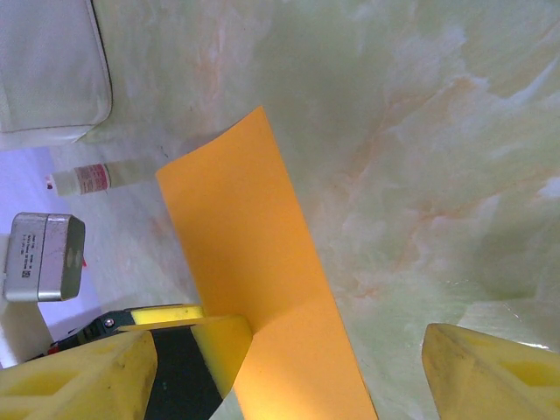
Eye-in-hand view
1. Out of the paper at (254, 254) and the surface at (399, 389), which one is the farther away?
The paper at (254, 254)
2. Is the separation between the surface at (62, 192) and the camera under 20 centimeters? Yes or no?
No
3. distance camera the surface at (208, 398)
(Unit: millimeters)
145 millimeters
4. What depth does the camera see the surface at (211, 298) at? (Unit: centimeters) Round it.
25 centimeters
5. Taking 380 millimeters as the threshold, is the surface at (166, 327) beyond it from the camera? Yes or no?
No
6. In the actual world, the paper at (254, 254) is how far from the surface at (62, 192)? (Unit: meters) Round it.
0.26 meters
